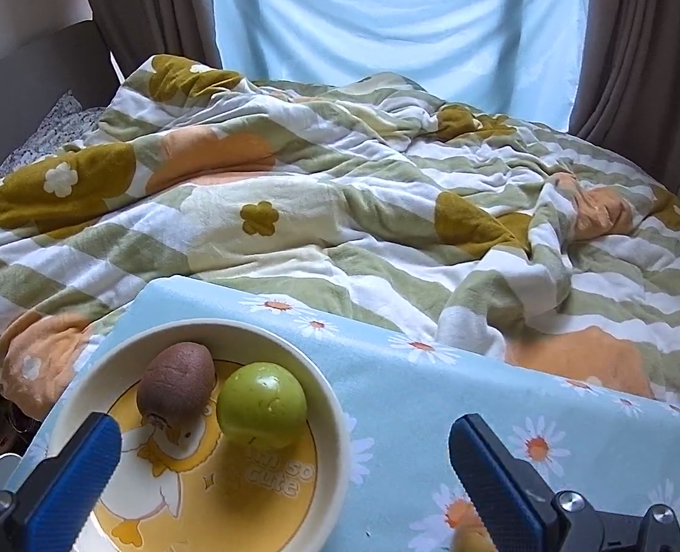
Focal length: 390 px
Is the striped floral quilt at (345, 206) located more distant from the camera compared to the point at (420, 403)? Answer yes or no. Yes
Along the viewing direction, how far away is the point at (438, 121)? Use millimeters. 974mm
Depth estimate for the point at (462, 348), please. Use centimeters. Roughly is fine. 44cm
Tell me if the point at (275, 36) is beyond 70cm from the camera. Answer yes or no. Yes
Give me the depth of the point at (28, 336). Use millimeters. 510mm
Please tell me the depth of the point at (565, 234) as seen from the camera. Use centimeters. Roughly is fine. 65cm
